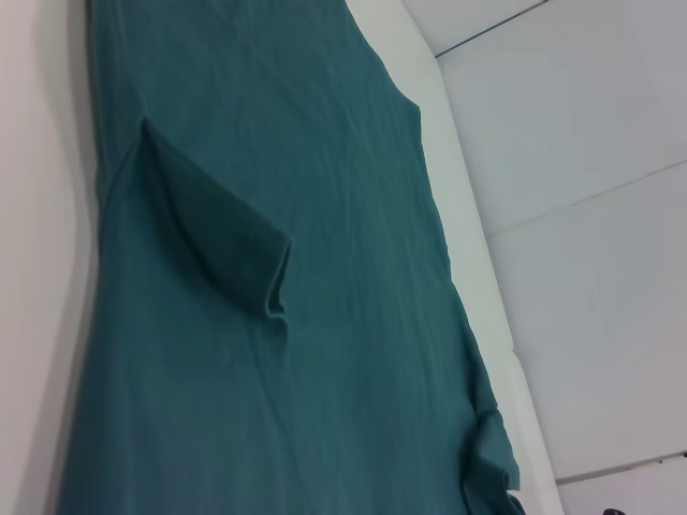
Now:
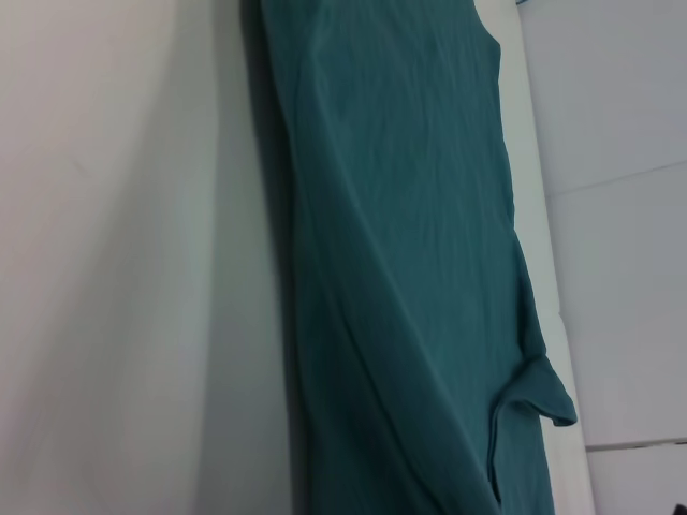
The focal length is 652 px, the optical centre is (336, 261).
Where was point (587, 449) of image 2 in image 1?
[558, 482]
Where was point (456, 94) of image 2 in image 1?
[376, 165]
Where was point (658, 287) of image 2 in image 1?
[602, 314]
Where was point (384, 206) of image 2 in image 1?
[304, 297]
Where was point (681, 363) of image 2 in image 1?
[634, 386]
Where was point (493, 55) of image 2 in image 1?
[413, 118]
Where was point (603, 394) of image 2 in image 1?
[566, 426]
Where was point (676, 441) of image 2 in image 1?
[641, 464]
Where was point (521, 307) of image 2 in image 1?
[466, 358]
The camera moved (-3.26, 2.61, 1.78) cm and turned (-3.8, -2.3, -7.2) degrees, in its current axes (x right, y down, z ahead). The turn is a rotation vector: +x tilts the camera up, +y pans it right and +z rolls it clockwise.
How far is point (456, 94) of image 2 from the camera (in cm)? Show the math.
Same point in image 1: (376, 165)
Lens distortion: small
With the camera's turn undone = (376, 165) rotated by (3.8, 2.3, 7.2) degrees = (418, 128)
Parallax in x = 418 - 456 = -38 px
Pixels from centre = 418 - 336 = 82 px
Depth = (focal length * move right - pixels from centre * move ahead) / parallax = (652 * (-3.26) - 82 * 1.78) / (-38) = (-2125.52 - 145.96) / (-38) = -2271.48 / (-38) = 59.8 cm
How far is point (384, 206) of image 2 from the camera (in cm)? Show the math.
Same point in image 1: (304, 297)
Lens distortion: small
With the camera's turn undone = (304, 297) rotated by (3.8, 2.3, 7.2) degrees = (329, 251)
Parallax in x = 329 - 384 = -55 px
Pixels from centre = 329 - 336 = -7 px
Depth = (focal length * move right - pixels from centre * move ahead) / parallax = (652 * (-3.26) - (-7) * 1.78) / (-55) = (-2125.52 - (-12.46)) / (-55) = -2113.06 / (-55) = 38.4 cm
